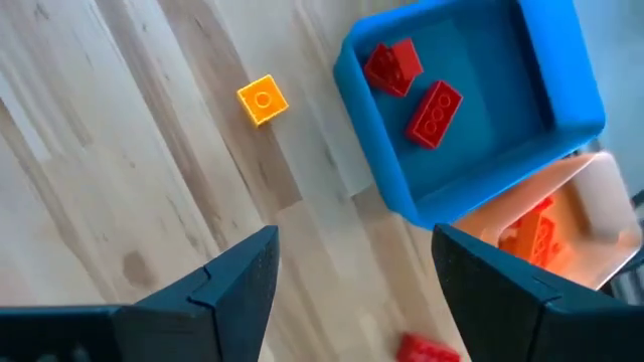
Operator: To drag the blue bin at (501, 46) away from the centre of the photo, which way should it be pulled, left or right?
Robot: Right.
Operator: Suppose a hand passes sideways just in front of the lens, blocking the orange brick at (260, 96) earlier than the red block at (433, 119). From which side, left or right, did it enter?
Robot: Left.
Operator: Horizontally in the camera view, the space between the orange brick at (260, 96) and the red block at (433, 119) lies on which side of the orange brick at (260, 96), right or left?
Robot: Right.
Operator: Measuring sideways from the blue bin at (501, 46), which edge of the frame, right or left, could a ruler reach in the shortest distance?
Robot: Right.
